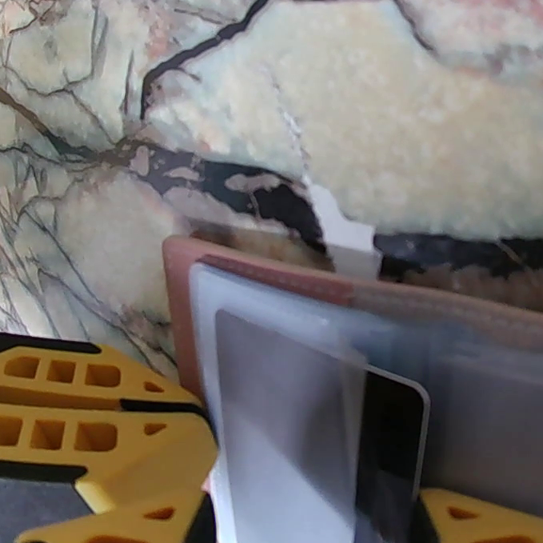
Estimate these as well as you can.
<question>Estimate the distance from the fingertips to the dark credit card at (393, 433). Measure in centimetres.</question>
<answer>It measures 1.8 cm.</answer>
